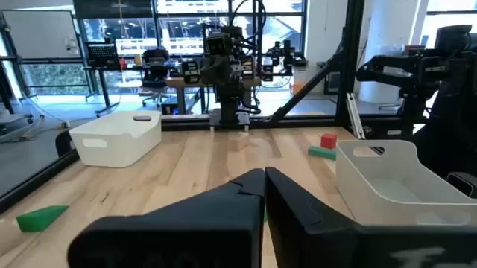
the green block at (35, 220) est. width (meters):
0.029
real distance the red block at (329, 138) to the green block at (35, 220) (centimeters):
60.3
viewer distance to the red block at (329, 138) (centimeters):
62.0
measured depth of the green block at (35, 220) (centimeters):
34.6
